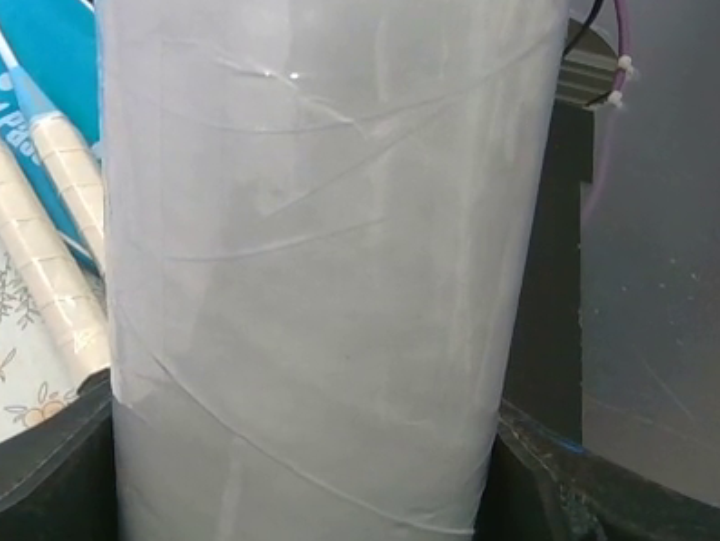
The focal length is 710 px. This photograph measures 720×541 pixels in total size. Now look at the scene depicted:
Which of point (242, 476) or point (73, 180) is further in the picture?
point (73, 180)

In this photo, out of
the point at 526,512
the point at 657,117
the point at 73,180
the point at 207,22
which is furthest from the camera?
the point at 657,117

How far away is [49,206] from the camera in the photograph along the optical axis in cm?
35.9

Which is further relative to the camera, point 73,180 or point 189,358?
point 73,180

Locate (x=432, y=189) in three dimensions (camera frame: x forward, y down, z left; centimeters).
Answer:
(7.8, -0.9, -0.8)

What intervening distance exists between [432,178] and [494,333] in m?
0.03

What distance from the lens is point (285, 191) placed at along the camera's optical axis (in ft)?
0.25

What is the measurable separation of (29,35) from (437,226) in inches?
16.14

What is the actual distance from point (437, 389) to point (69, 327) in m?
0.27

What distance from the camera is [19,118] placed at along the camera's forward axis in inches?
15.18

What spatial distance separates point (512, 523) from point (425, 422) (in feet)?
0.09

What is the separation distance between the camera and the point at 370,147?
0.07 meters

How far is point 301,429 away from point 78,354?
0.25 metres

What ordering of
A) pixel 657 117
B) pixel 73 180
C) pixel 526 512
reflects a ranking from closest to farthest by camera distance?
1. pixel 526 512
2. pixel 73 180
3. pixel 657 117

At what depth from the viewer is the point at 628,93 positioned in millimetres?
522

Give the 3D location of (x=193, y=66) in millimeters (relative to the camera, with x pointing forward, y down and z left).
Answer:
(74, -21, 17)

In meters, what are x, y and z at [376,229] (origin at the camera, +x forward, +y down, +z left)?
(0.077, -0.004, -0.002)

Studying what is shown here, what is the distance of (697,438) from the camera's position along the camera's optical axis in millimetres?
393

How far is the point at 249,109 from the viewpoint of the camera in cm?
7.3

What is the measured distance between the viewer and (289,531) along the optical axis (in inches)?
3.37

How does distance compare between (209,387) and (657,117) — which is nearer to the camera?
(209,387)

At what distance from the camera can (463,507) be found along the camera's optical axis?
0.10 meters
